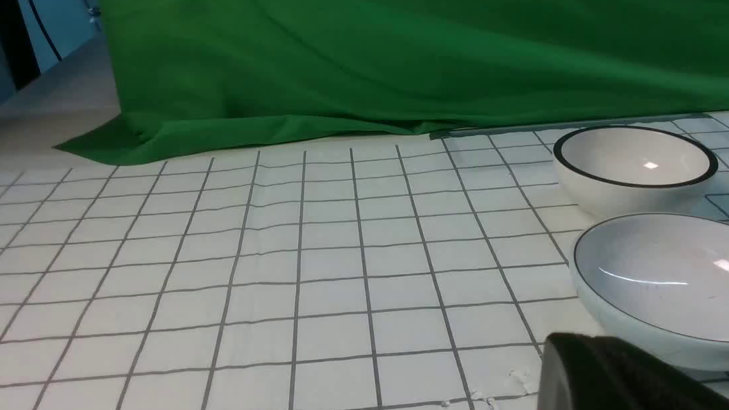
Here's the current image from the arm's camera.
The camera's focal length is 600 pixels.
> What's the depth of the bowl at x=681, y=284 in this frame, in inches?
15.5 in
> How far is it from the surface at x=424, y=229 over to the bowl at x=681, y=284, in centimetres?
18.0 cm
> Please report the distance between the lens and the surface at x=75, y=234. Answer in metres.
0.493 m
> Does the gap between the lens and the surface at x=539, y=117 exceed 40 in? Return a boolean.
false
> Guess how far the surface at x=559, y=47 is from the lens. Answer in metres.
0.633 m
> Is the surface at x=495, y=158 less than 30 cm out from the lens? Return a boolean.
false
